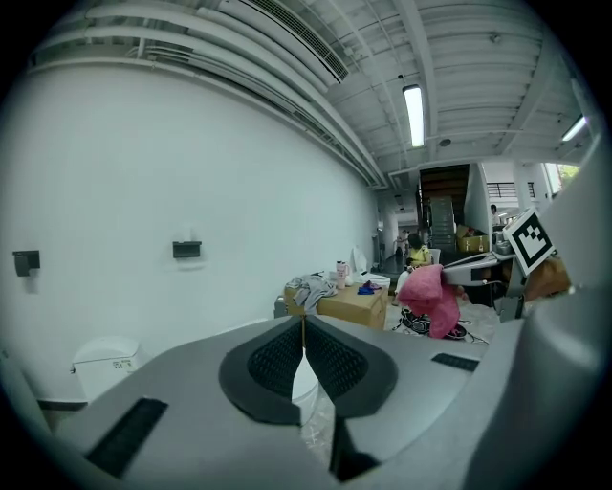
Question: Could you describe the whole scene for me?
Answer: A gripper fills the foreground of a fisheye view, with a long, mostly bare white wall on the left. Beyond it are a cardboard box with cloth and other items on top, a bright pink cloth, and a cluttered area where someone in yellow can be seen. Pipes and lights run along the white ceiling overhead.

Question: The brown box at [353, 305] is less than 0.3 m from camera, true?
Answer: no

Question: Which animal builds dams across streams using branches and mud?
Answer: The beaver

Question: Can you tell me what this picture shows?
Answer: It shows a wide-angle view over a gripper's dark jaws toward a cluttered white room with a cardboard box, a pink cloth and a black-and-white square marker.

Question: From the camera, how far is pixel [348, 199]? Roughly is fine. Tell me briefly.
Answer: Looks like 2.3 m.

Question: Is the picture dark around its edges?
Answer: Yes, the corners fade to black, as often happens with a very wide fisheye lens.

